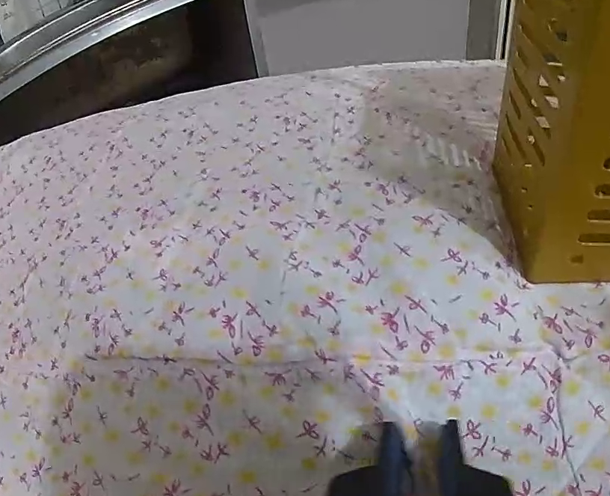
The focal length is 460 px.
How far does the camera sit from the spot at pixel [167, 198]?
A) 10 cm
B) 21 cm
C) 2 cm
D) 5 cm
B) 21 cm
Depth to the tablecloth at pixel [158, 294], please.
A) 9 cm
B) 17 cm
C) 33 cm
B) 17 cm
Of the spot at pixel [548, 284] and the spot at pixel [108, 288], which lies nearer to the camera?
A) the spot at pixel [108, 288]
B) the spot at pixel [548, 284]
B) the spot at pixel [548, 284]
What's the z-distance of the spot at pixel [39, 243] from the camera?
A) 5 cm
B) 11 cm
C) 22 cm
C) 22 cm
depth from camera for the spot at pixel [463, 239]
A) 5 cm
B) 9 cm
C) 2 cm
D) 16 cm
D) 16 cm
